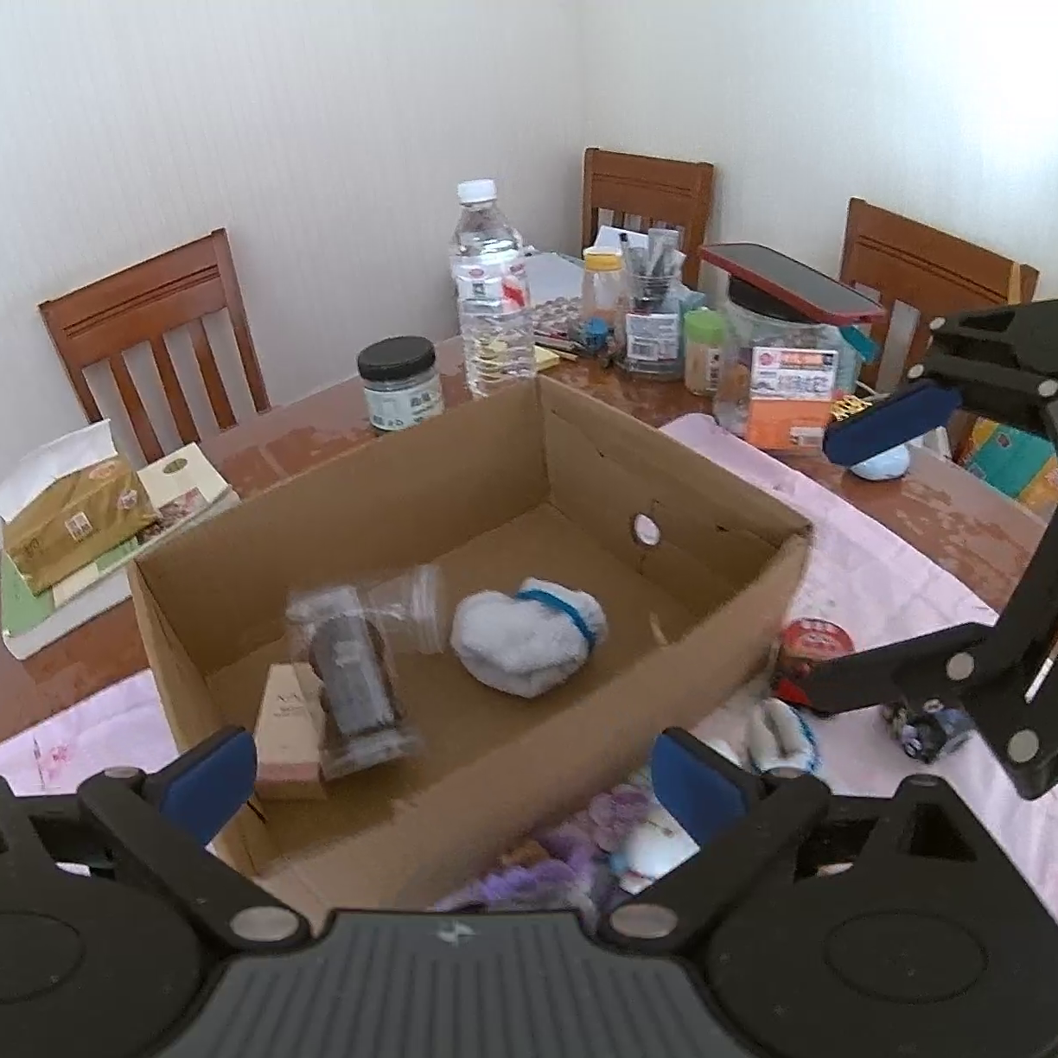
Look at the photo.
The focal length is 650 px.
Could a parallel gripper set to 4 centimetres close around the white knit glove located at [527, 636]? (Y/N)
N
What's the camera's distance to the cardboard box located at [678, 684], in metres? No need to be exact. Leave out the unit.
0.26
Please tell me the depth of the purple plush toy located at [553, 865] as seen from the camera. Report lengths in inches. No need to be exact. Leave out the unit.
9
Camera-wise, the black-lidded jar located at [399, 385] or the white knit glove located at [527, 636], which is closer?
white knit glove
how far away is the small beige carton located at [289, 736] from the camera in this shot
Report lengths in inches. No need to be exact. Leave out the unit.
13
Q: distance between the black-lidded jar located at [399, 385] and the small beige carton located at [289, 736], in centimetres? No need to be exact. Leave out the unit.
34
